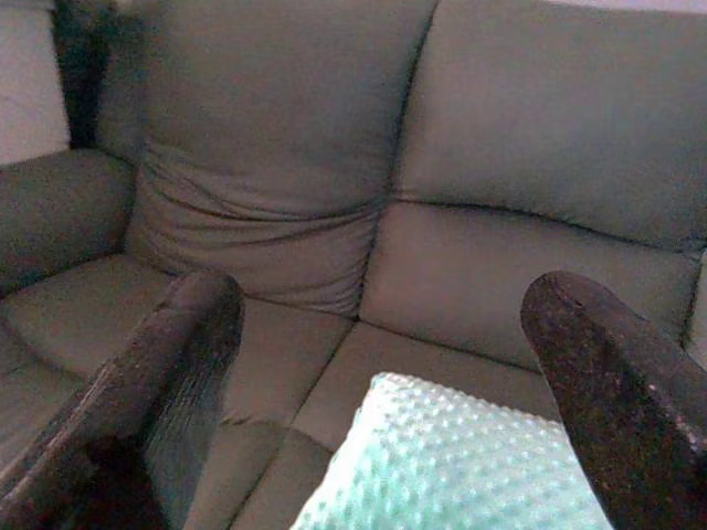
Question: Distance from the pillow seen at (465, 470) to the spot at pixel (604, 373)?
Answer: Approximately 42.7 centimetres.

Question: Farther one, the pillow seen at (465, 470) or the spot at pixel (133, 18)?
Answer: The spot at pixel (133, 18).

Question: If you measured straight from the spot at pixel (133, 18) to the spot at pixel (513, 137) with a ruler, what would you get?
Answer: Approximately 79.8 centimetres.

